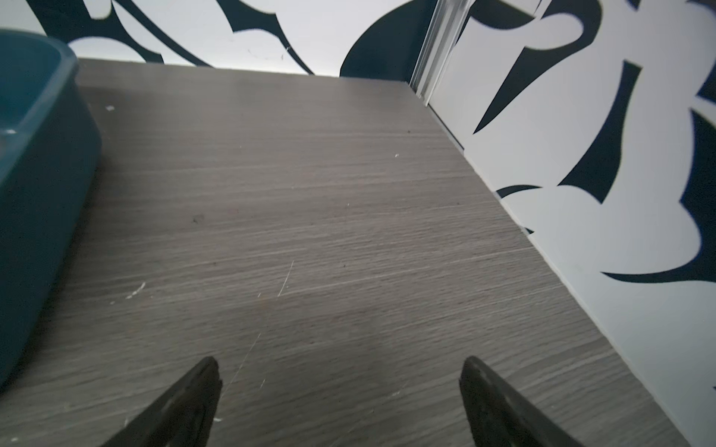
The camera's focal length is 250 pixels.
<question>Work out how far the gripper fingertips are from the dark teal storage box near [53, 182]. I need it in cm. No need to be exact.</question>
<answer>approx 19 centimeters</answer>
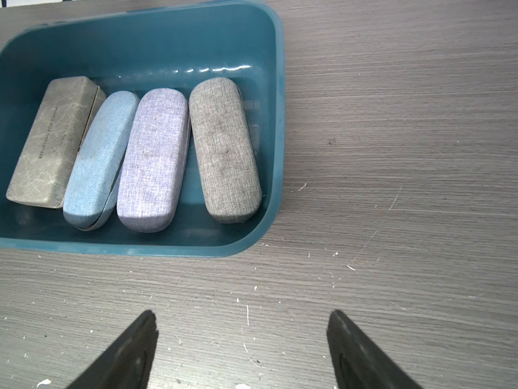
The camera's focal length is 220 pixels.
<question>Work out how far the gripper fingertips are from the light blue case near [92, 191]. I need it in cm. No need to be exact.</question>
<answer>approx 21 centimeters</answer>
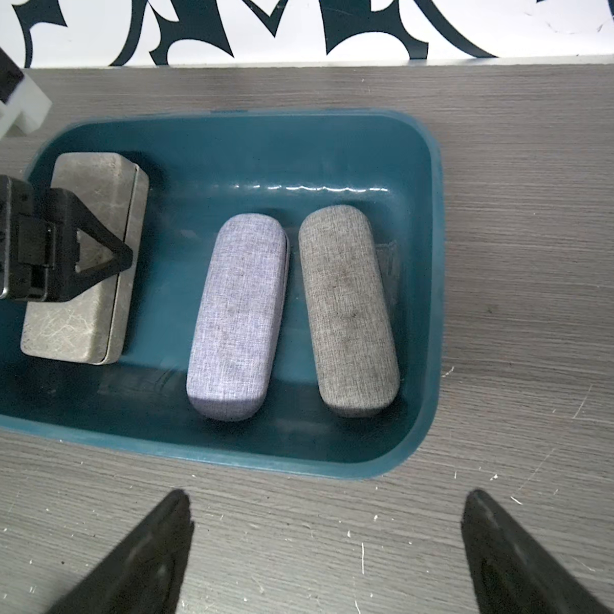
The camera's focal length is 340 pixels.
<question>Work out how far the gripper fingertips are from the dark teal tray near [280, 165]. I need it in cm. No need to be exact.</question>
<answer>approx 28 centimeters</answer>
